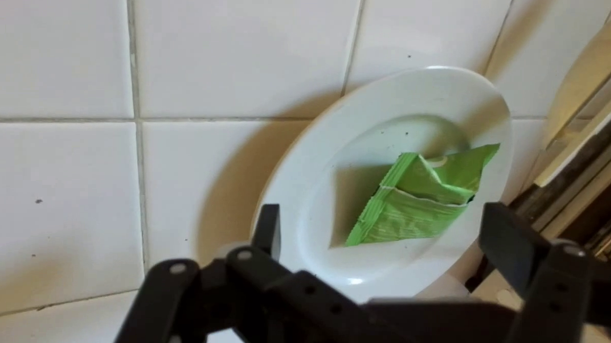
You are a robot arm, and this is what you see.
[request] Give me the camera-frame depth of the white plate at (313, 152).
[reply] 21 cm.
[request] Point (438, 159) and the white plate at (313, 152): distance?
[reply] 10 cm.
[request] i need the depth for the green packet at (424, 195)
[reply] 24 cm.
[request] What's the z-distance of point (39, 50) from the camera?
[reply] 15 cm.
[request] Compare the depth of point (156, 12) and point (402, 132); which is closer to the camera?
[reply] Point (156, 12).
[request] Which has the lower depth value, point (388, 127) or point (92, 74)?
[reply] Point (92, 74).
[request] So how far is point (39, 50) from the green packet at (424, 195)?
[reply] 21 cm.
